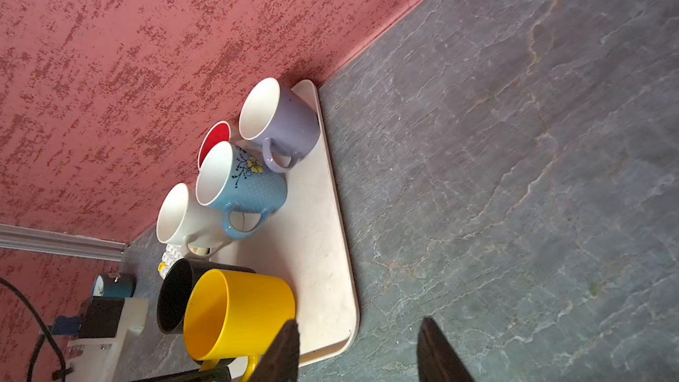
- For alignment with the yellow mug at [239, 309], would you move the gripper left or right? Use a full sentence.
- In this image, the yellow mug at [239, 309] sits on the gripper's left.
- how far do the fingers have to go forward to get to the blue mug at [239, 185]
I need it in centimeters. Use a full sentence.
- Along where the gripper points, the separation between its tips and the blue mug at [239, 185] is 26.3 centimeters.
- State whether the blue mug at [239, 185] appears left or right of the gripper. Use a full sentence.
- To grasp the blue mug at [239, 185], the jaws have to slide left.
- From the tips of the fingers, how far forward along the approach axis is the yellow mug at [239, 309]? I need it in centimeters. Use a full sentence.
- The approach depth from the fingertips to the yellow mug at [239, 309] is about 14.7 centimeters.
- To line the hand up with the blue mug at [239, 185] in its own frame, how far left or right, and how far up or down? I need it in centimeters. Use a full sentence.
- Aligning the claw with the blue mug at [239, 185] in gripper coordinates takes 13.8 centimeters to the left and 9.9 centimeters down.
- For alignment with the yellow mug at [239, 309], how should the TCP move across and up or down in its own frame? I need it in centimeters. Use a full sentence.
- The sideways and vertical offset from the gripper's axis to the yellow mug at [239, 309] is 11.1 centimeters to the left and 16.6 centimeters down.
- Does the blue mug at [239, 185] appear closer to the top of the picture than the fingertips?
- Yes.
